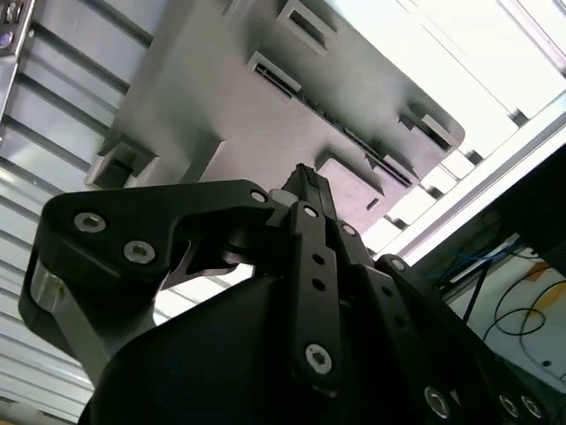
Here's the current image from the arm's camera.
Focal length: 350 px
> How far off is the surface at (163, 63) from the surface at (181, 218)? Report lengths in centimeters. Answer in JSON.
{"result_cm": 18.7}
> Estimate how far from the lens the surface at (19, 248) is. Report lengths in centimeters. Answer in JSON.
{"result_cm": 33.9}
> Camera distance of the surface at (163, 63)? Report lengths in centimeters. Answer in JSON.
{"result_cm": 23.9}
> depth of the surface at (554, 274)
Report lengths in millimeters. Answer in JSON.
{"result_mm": 1210}
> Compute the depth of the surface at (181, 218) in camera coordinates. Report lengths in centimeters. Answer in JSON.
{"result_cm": 9.2}
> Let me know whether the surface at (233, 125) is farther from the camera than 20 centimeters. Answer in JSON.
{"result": true}
